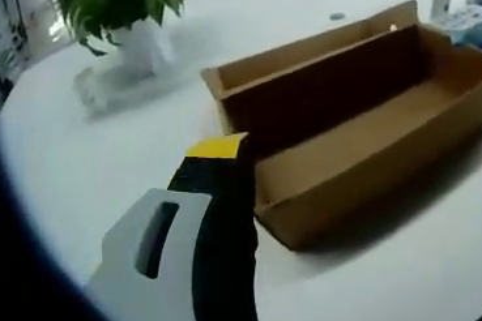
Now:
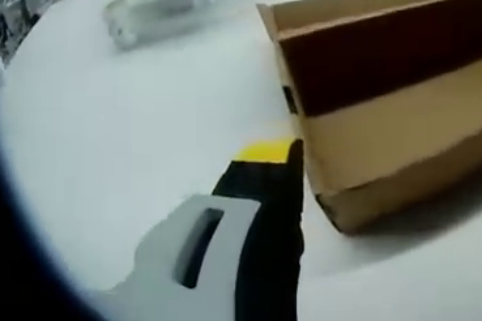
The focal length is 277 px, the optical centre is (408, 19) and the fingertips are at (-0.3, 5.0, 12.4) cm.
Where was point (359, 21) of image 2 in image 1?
[290, 73]
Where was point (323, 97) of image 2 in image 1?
[264, 144]
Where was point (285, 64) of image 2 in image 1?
[228, 120]
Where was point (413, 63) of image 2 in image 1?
[339, 104]
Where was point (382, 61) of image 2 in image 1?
[309, 107]
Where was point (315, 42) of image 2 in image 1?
[252, 97]
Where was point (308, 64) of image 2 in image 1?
[248, 118]
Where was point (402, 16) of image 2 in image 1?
[328, 63]
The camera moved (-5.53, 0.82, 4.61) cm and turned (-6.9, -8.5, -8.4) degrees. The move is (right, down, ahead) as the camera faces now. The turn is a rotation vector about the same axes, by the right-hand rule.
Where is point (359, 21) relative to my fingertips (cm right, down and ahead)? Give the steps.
Match in image 1: (290, 73)
Lens distortion: too large to triangulate
Depth by eye ≈ 26.1 cm
Right of the camera = (x − centre x) × depth / focal length = (359 − 408) × 26.1 / 277 = -4.6 cm
Down from the camera = (y − centre y) × depth / focal length = (21 − 19) × 26.1 / 277 = 0.2 cm
From the fingertips = (right, down, depth) − fingertips = (-4.6, 0.2, 26.1) − (-0.3, 5.0, 12.4) = (-4.3, -4.8, 13.7) cm
Between the fingers? no
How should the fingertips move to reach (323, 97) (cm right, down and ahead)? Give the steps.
Match in image 1: (264, 144)
Lens distortion: too large to triangulate
Depth by eye ≈ 26.8 cm
Right of the camera ≈ -8.8 cm
Down from the camera ≈ 8.0 cm
From the fingertips = (right, down, depth) − fingertips = (-8.8, 8.0, 26.8) − (-0.3, 5.0, 12.4) = (-8.5, 3.0, 14.4) cm
Between the fingers? no
